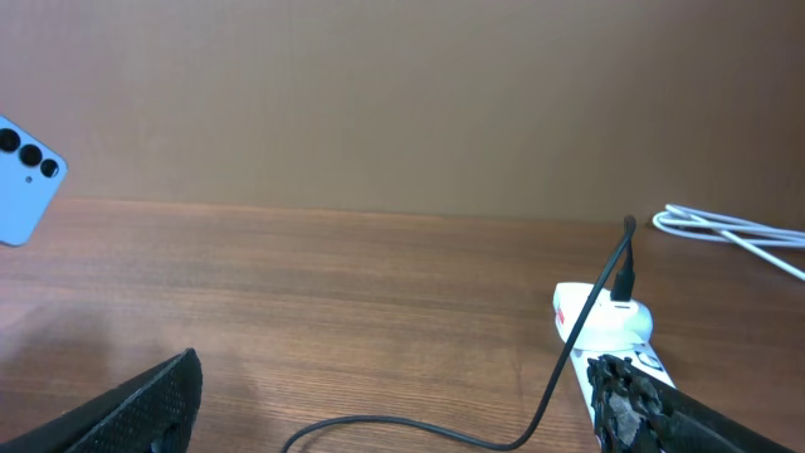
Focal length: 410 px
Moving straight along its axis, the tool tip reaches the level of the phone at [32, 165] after 18.8 centimetres.
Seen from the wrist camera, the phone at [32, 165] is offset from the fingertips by 24.6 centimetres to the left.
